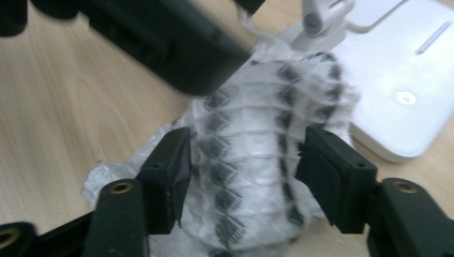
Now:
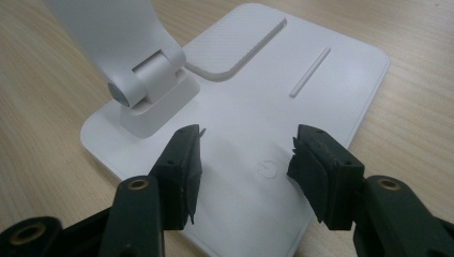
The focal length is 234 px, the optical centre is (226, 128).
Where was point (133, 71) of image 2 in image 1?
[329, 8]
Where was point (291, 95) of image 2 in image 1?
[419, 52]
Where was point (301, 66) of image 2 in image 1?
[425, 33]
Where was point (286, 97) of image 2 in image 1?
[412, 54]
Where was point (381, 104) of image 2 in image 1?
out of view
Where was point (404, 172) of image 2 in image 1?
out of view
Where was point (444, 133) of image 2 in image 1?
out of view
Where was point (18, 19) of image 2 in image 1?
out of view
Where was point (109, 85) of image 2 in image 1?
[310, 14]
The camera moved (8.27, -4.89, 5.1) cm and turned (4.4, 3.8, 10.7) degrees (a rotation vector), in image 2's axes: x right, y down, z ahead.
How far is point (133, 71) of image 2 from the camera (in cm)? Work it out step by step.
Match in image 1: (329, 8)
Lens distortion: small
Corrected for the turn = (329, 8) rotated by (-4.4, -3.8, -10.7) degrees = (287, 18)
Shift in x = 287 - 133 = 154 px
Pixels from centre = 287 - 226 = 61 px
Depth = (focal length * move right - pixels from centre * move ahead) / shift = (234 * 8.27 - 61 * 5.1) / 154 = (1935.18 - 311.1) / 154 = 1624.08 / 154 = 10.5 cm
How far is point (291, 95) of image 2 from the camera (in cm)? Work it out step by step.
Match in image 1: (419, 52)
Lens distortion: small
Corrected for the turn = (419, 52) rotated by (-4.4, -3.8, -10.7) degrees = (376, 44)
Shift in x = 376 - 291 = 85 px
Pixels from centre = 376 - 226 = 150 px
Depth = (focal length * move right - pixels from centre * move ahead) / shift = (234 * 8.27 - 150 * 5.1) / 85 = (1935.18 - 765) / 85 = 1170.18 / 85 = 13.8 cm
